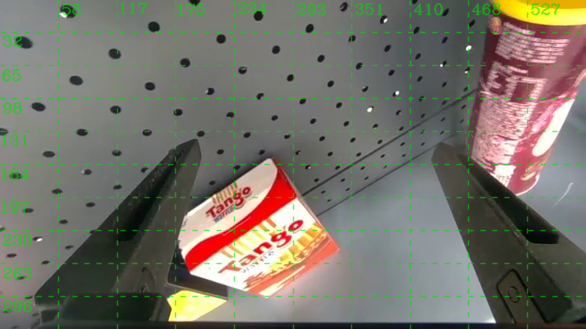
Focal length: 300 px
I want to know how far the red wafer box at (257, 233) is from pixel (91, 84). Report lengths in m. 0.143 metres
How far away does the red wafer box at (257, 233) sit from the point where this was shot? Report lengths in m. 0.229 metres
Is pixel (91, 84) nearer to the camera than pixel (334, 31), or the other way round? pixel (91, 84)
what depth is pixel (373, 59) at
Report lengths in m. 0.226 metres
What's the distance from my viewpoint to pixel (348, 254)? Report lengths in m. 0.326 metres
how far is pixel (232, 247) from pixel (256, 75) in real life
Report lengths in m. 0.126 metres
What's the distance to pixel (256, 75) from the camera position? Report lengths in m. 0.199 metres
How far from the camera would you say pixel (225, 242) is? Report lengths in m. 0.224 metres
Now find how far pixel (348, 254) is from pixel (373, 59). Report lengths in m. 0.203 metres
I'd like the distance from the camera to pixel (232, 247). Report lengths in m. 0.225 metres
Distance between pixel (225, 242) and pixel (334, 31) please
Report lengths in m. 0.168 metres
